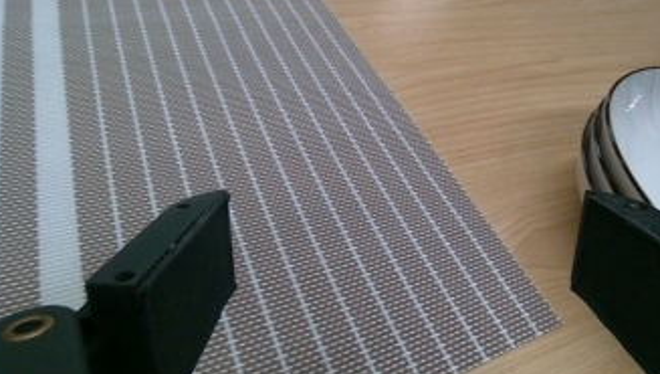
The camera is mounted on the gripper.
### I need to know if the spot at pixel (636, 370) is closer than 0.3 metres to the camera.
yep

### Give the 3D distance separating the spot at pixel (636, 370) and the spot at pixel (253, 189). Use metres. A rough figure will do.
0.16

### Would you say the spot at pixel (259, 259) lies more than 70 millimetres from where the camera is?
yep

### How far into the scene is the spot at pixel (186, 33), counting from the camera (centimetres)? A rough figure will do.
24

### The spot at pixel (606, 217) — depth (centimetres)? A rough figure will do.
8

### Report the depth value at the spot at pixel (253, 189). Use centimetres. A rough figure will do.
18

